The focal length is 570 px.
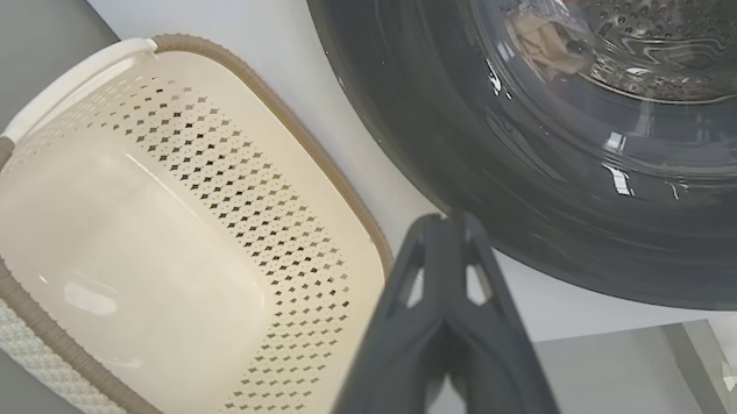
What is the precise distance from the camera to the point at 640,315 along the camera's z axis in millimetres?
449

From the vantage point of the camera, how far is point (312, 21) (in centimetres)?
39.3

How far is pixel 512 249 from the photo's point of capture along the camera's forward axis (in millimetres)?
401

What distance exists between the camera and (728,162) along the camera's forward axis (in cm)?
35.0

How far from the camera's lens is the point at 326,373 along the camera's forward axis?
0.483 metres

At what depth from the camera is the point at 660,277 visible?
37.5 cm

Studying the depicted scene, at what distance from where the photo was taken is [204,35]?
0.442 meters

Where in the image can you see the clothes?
[536,6]

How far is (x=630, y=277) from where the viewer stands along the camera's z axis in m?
0.383
